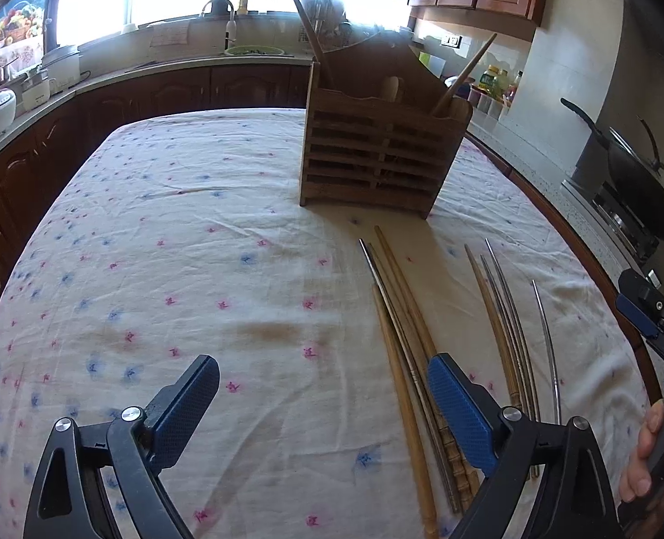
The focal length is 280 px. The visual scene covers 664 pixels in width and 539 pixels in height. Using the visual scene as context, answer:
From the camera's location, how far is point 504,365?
18.2 cm

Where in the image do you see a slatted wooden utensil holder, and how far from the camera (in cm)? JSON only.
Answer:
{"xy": [380, 151], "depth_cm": 23.4}

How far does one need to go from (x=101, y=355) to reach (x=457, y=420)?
20.1 cm

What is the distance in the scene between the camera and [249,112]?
0.437 metres

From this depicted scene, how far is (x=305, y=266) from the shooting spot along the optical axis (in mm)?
214

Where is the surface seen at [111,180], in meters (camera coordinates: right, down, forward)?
(-0.276, -0.116, 0.256)

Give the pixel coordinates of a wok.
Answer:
[642, 182]

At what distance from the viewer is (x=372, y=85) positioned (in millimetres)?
231

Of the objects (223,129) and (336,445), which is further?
(223,129)

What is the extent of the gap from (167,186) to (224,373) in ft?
0.737

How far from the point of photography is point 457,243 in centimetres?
27.6

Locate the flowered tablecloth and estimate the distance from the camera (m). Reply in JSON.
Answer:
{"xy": [177, 255], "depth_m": 0.198}

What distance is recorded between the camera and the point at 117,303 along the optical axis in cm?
15.7

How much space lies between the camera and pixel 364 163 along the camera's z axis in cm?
24.3

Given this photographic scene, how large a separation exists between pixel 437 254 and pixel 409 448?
0.585 ft

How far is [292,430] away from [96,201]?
313 mm

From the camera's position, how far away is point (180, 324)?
0.160 m

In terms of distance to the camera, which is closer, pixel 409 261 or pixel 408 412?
pixel 408 412

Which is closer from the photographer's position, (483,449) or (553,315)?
(483,449)

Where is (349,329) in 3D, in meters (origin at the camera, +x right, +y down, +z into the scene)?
(0.012, 0.040, 0.183)
